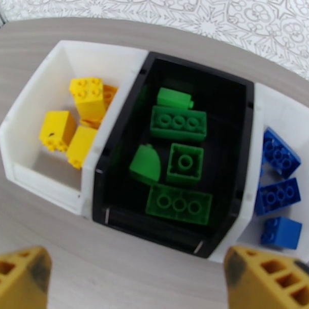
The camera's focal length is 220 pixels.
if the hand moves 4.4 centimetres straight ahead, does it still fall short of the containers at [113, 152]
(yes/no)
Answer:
Yes.
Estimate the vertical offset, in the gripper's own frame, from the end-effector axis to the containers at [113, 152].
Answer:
Up by 0.9 centimetres.
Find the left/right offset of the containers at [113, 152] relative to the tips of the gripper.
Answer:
Left by 2.4 centimetres.
